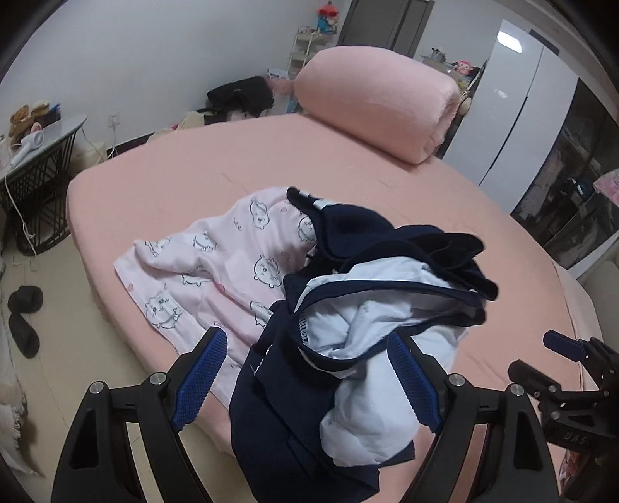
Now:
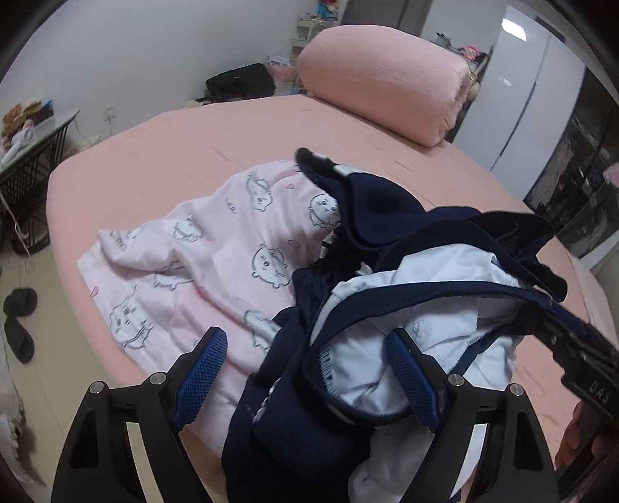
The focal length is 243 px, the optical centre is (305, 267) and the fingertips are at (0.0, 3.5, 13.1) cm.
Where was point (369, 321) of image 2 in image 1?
[328, 302]
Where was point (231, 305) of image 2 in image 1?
[241, 297]
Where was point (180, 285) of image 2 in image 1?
[203, 283]
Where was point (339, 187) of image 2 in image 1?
[317, 217]
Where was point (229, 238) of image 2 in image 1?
[236, 250]
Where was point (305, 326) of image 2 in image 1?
[290, 311]
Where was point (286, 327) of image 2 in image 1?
[277, 312]
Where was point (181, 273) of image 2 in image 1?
[203, 275]
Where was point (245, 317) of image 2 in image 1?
[250, 305]
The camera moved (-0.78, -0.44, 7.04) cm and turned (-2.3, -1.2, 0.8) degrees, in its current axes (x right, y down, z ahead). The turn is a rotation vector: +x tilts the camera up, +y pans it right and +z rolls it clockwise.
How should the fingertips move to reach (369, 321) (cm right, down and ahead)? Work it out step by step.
Same point in image 1: (328, 302)
Lens distortion: small
With the camera's turn undone = (328, 302) rotated by (2.3, 1.2, -0.8) degrees = (333, 292)
Shift in x = 333 - 369 = -36 px
Pixels from centre = 333 - 305 = 28 px
Depth = (focal length * move right - pixels from centre * move ahead) / shift = (243 * (-0.78) - 28 * 7.04) / (-36) = (-189.54 - 197.12) / (-36) = -386.66 / (-36) = 10.7 cm
Right of the camera: about 3.0 cm
Down from the camera: about 2.5 cm
Offset = (right, down, depth) - fingertips = (3.0, 2.5, 10.7) - (0.0, 3.5, 13.1) = (3.0, -1.0, -2.4) cm
Between the fingers? maybe
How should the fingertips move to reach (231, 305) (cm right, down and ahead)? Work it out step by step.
Same point in image 1: (241, 297)
Lens distortion: small
With the camera's turn undone = (241, 297) rotated by (2.3, 1.2, -0.8) degrees = (247, 288)
Shift in y = 288 - 305 = -17 px
Pixels from centre = 288 - 267 = 21 px
Depth = (focal length * move down - pixels from centre * move ahead) / shift = (243 * (-0.44) - 21 * 7.04) / (-17) = (-106.92 - 147.84) / (-17) = -254.76 / (-17) = 15.0 cm
Right of the camera: about -4.7 cm
Down from the camera: about 2.5 cm
Offset = (right, down, depth) - fingertips = (-4.7, 2.5, 15.0) - (0.0, 3.5, 13.1) = (-4.7, -1.0, 1.9) cm
Between the fingers? no
